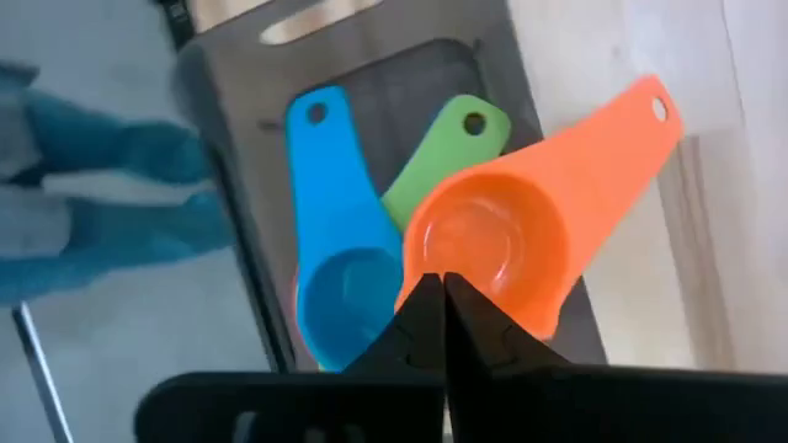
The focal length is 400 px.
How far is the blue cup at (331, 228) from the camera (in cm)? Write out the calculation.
Physical size ≈ 4.3 cm
Edges: (297, 231), (394, 225)
Apparent size = √((394 - 297)² + (231 - 225)²) = 97 px
Distance = focal length × physical size / apparent size = 400 × 4.3 / 97 = 17.7 cm
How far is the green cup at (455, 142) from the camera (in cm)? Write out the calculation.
Physical size ≈ 6.0 cm
Edges: (382, 201), (498, 108)
Apparent size = √((498 - 382)² + (201 - 108)²) = 149 px
Distance = focal length × physical size / apparent size = 400 × 6.0 / 149 = 16.1 cm
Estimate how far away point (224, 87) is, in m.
0.250
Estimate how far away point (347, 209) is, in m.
0.171
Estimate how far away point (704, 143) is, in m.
0.199
